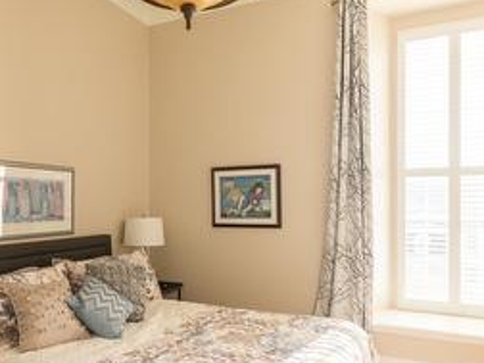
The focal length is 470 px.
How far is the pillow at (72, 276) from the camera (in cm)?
293.6
